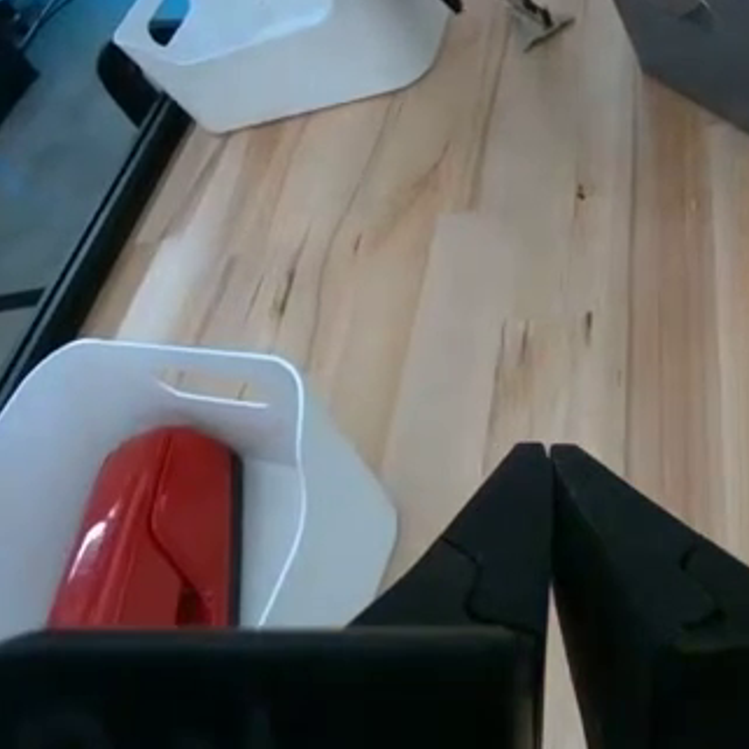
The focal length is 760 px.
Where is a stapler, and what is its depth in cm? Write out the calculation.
Position in the image: (152, 565)
Opposite edges: (80, 526), (239, 530)
Apparent size = sqrt((239 - 80)^2 + (530 - 526)^2) = 159 px
Physical size ≈ 5.6 cm
Depth = focal length * physical size / apparent size = 760 * 5.6 / 159 = 26.8 cm
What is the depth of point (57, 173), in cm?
265.5
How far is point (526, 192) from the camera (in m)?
0.36
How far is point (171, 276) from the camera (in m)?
0.44
